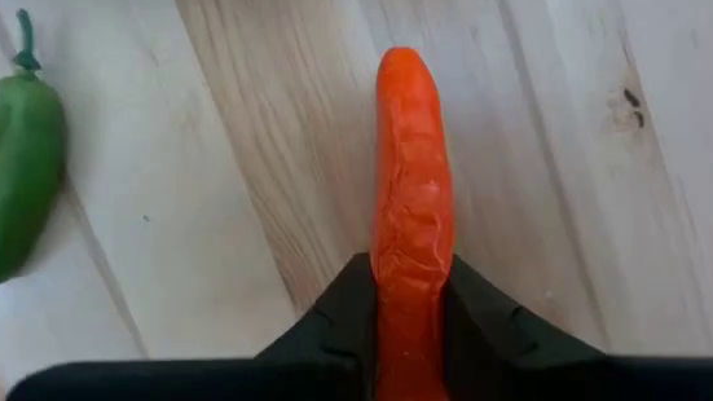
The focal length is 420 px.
(1) Of the surface at <509, 336> and the surface at <576, 296>, is the latter farther from the camera? Write 1 for yes and 0 for no.
Solution: 1
(2) Of the orange carrot located at <410, 172> and the surface at <289, 265>, is the latter farther from the camera? Write 1 for yes and 0 for no.
Solution: 1
(3) how far is it the green chilli located at <14, 179> to the orange carrot located at <410, 172>
Roughly is fine. Reply in plain English.
Solution: Estimated: 0.10 m.
